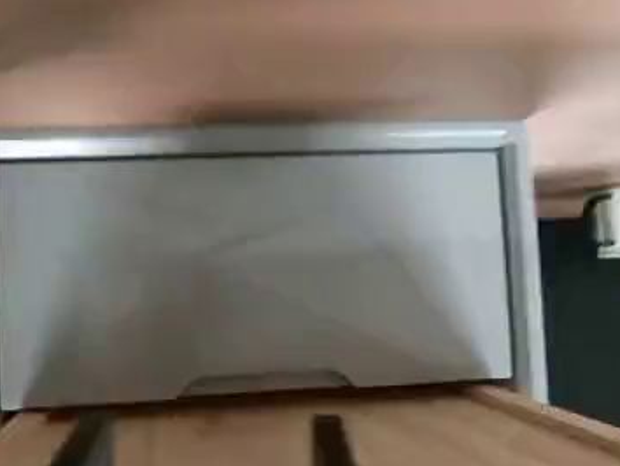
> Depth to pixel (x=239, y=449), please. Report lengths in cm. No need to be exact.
It's about 30 cm away.
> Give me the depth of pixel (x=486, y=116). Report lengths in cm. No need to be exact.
Depth: 42 cm.
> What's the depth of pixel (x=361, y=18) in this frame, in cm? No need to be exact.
25 cm from the camera.
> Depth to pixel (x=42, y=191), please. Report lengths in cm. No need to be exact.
Roughly 39 cm.
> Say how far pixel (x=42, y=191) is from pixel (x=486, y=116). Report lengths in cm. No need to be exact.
My estimate is 27 cm.
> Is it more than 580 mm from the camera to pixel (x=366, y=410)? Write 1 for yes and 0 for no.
0
